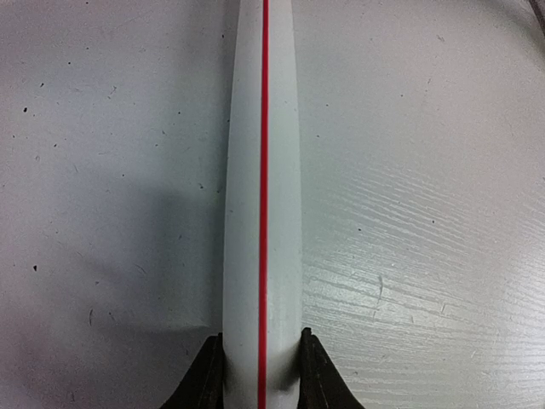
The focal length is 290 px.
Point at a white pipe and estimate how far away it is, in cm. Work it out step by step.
Pixel: (244, 189)
Endpoints: (226, 203), (300, 205)
Size in the image = √((300 - 226)² + (205 - 203)²) = 74 px
True size ≈ 2.6 cm
Depth = focal length · true size / size in the image = 290 · 2.6 / 74 = 10.2 cm
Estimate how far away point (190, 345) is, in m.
0.098
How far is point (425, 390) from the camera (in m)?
0.092
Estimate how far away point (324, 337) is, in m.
0.099
